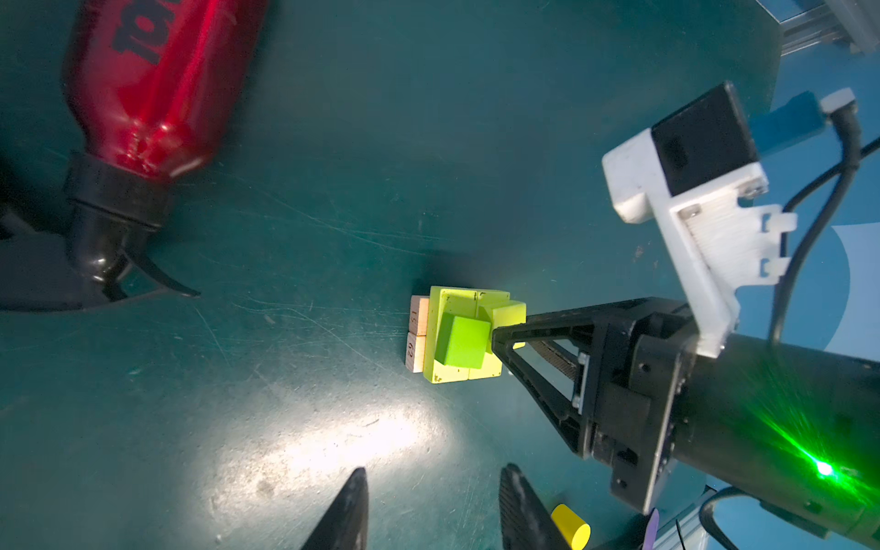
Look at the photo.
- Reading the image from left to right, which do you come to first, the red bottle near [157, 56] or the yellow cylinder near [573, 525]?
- the red bottle
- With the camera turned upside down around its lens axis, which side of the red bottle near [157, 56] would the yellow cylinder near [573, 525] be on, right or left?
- left
